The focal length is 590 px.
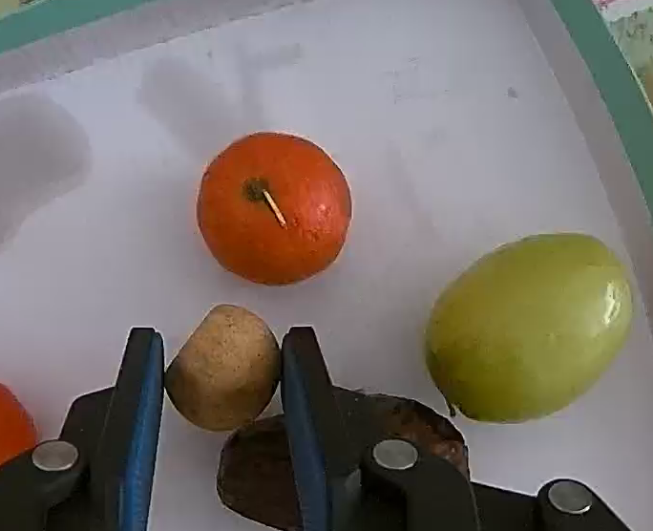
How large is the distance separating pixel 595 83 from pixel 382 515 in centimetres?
13.0

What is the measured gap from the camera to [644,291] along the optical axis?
151 millimetres

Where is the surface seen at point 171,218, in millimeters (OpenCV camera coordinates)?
(-42, -13, 157)

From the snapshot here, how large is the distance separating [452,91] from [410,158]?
0.025 metres

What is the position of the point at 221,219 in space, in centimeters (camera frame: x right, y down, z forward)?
(-2.4, -1.0, 13.1)

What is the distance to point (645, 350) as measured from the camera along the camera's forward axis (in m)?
0.149

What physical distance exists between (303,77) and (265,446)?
0.103 meters

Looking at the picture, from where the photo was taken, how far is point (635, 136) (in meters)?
0.141

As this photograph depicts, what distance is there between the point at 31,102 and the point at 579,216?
17.0 centimetres

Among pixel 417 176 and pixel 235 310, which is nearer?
pixel 235 310

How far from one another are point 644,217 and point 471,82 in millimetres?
64

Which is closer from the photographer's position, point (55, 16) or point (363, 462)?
point (363, 462)

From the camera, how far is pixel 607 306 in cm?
11.7

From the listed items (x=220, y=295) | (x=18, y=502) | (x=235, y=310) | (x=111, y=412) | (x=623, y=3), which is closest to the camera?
(x=18, y=502)

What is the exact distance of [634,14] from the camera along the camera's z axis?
17.3 centimetres

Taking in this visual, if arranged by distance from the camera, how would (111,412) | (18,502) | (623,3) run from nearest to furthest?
(18,502) → (111,412) → (623,3)

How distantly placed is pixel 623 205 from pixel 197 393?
0.124 meters

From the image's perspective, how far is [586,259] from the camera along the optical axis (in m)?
0.120

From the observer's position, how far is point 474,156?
16.0 centimetres

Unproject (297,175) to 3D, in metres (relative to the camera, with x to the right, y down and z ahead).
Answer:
(-0.006, -0.020, 0.129)

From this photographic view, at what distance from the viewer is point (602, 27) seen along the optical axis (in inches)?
5.45

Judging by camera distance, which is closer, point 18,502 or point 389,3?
point 18,502

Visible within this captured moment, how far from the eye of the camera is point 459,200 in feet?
0.518
